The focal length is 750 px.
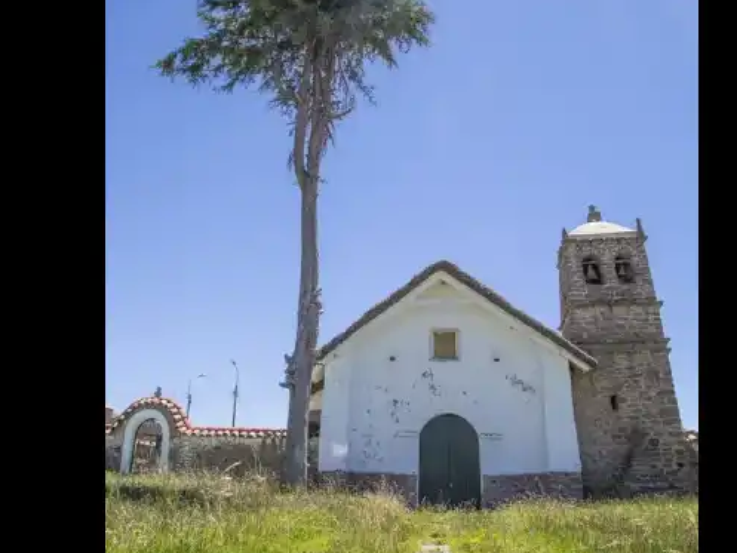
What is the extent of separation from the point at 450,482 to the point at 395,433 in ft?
5.81

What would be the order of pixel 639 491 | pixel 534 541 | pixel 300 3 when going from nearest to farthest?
pixel 534 541 → pixel 300 3 → pixel 639 491

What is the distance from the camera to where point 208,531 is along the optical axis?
277 inches

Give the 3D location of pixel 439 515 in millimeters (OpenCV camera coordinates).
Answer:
(1215, 4036, 12953)

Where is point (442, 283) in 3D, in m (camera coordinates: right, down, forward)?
(1.97, 0.19, 19.82)

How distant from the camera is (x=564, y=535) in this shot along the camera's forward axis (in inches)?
342

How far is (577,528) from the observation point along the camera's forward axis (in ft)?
30.5

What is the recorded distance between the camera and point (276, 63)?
55.9 feet

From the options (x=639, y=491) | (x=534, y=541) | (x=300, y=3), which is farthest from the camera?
(x=639, y=491)

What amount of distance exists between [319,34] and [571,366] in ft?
36.1

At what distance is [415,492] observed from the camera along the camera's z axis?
17920mm

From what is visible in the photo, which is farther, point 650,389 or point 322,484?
point 650,389

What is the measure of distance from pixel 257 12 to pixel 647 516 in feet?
40.8

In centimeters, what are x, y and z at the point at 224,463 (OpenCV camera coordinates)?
(-353, 458, 1896)

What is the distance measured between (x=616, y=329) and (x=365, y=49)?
10473 millimetres

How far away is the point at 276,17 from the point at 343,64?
206cm

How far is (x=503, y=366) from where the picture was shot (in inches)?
757

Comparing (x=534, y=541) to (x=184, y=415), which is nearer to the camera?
(x=534, y=541)

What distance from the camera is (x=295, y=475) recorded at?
1507 cm

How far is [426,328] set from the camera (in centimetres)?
1967

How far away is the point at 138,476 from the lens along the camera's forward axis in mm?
14043

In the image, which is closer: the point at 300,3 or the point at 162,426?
the point at 300,3

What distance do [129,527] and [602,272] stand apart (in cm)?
1767
